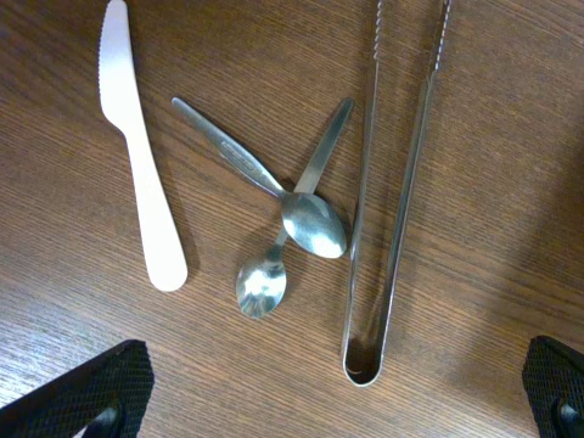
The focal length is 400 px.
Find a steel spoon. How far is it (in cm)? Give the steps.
Location: (310, 219)
Edge pixels: (207, 119), (342, 253)
Size in pixels = √((342 - 207)² + (253 - 119)²) = 190 px
Physical size ≈ 11.1 cm
Distance from the camera = focal length × physical size / size in pixels = 400 × 11.1 / 190 = 23.4 cm
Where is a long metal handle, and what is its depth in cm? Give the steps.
Location: (232, 150)
Edge pixels: (173, 98), (282, 195)
Size in pixels = √((282 - 173)² + (195 - 98)²) = 146 px
Physical size ≈ 8.6 cm
Distance from the camera = focal length × physical size / size in pixels = 400 × 8.6 / 146 = 23.6 cm
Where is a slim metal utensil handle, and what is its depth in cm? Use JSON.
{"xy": [361, 376], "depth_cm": 23.1}
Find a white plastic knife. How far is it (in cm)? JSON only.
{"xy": [164, 257], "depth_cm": 22.4}
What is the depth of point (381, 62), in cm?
23.7
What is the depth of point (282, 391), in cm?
22.9
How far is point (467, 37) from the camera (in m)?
0.239
